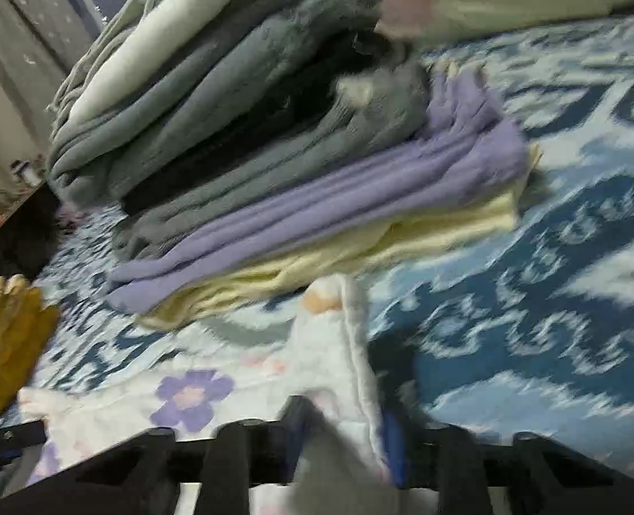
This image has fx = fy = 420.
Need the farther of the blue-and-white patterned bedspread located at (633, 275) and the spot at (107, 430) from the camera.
The spot at (107, 430) is more distant.

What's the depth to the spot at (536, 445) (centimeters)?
It's 7.5 cm away.

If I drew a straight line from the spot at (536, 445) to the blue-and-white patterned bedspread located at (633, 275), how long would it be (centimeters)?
Around 10.8 cm, point to point.

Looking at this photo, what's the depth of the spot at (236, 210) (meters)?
Roughly 0.237 m.

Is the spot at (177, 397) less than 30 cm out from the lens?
yes

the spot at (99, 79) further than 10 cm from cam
yes

